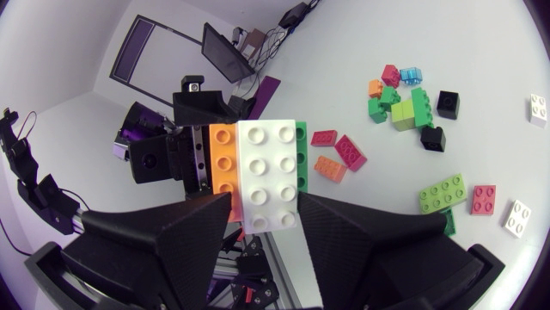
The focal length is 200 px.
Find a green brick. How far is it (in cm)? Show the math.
Position in the image: (302, 171)
Endpoints: (301, 121), (302, 191)
Size in the image = √((302 - 301)² + (191 - 121)²) = 70 px
Actual size ≈ 4.4 cm
Distance = focal length × actual size / size in the image = 200 × 4.4 / 70 = 12.6 cm
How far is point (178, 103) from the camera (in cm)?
15.4
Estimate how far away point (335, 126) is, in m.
0.394
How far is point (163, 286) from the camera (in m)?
0.046
